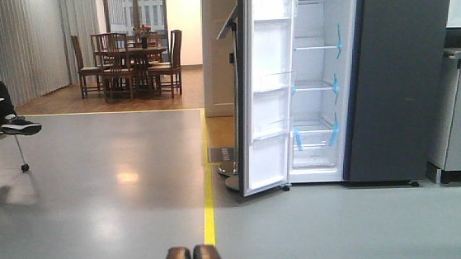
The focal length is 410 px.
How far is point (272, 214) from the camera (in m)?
2.295
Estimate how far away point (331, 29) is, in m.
2.672
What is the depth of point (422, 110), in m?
2.447
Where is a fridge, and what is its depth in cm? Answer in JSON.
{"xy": [322, 117], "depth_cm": 293.2}
